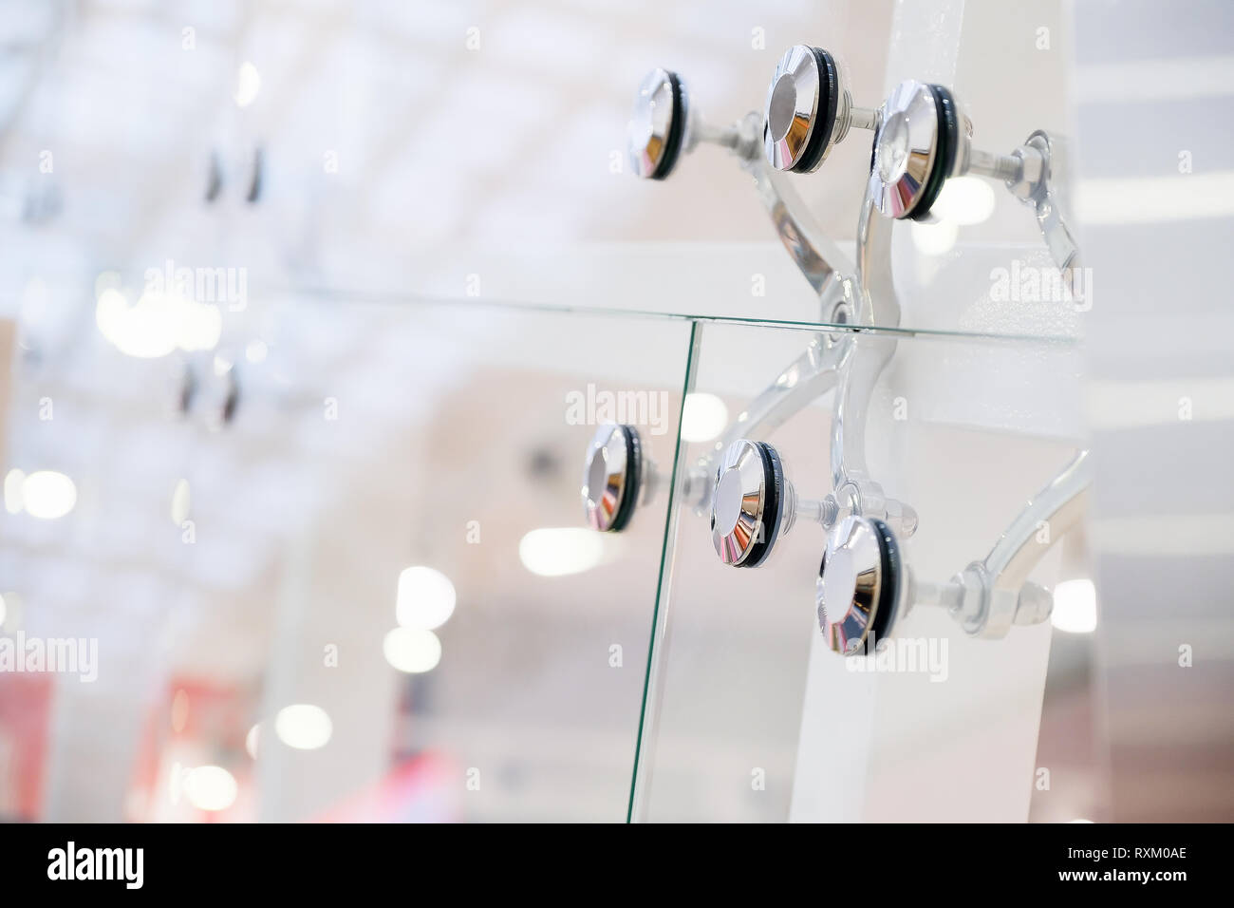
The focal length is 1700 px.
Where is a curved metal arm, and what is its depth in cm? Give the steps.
Position in the image: (788, 210)
Opposite edges: (736, 123), (834, 292)
Apparent span = sqrt((834 - 736)^2 + (292 - 123)^2) = 195 px
Real span: about 10.6 cm
Distance = focal length * real span / apparent span = 1700 * 10.6 / 195 = 92.4 cm
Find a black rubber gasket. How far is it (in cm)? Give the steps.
Position in the image: (941, 152)
Opposite edges: (924, 218), (950, 93)
Apparent span = sqrt((950 - 924)^2 + (218 - 93)^2) = 128 px
Real span: about 5.5 cm
Distance = focal length * real span / apparent span = 1700 * 5.5 / 128 = 73.0 cm
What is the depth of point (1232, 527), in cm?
66.7
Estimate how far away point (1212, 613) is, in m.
0.661
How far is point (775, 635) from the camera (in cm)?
103.3
